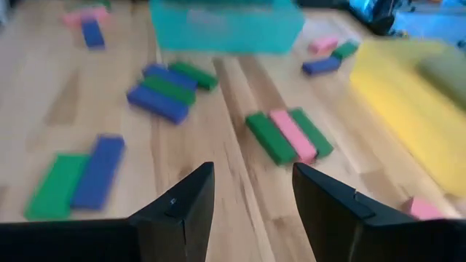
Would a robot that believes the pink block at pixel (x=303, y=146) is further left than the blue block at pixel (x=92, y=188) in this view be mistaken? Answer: Yes
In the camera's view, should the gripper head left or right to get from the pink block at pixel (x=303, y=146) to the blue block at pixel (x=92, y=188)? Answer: Left
